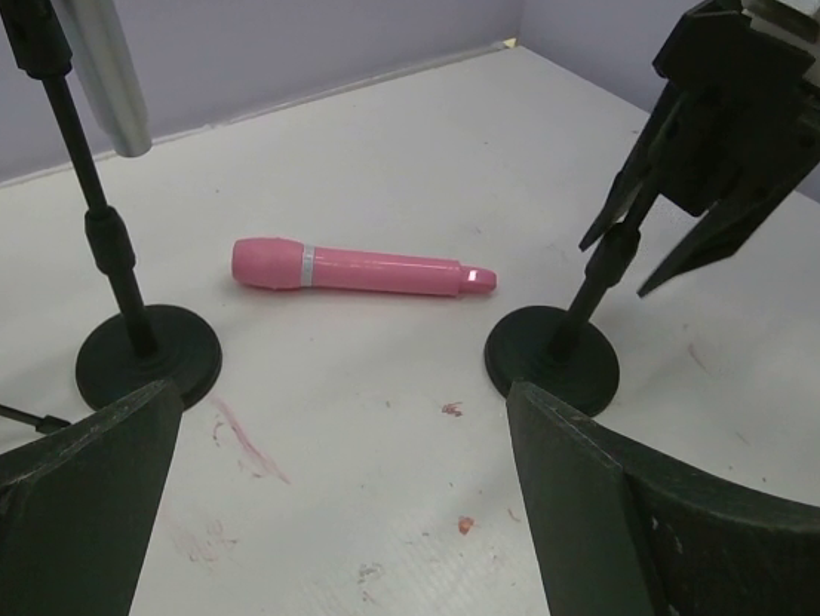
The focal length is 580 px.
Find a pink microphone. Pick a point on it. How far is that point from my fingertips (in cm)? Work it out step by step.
Where the fingertips would meet: at (342, 398), depth ≈ 14.9 cm
Pink microphone: at (279, 264), depth ≈ 49.8 cm
Forward = object depth - fingertip depth = 49.8 - 14.9 = 34.9 cm
Right of the fingertips ≈ -6.9 cm
Down from the fingertips ≈ -7.0 cm
Distance = √(forward² + right² + down²) = √(34.9² + (-6.9)² + (-7.0)²) = 36.3 cm
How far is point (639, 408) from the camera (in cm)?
46.4
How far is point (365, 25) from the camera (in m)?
0.775
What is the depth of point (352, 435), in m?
0.431
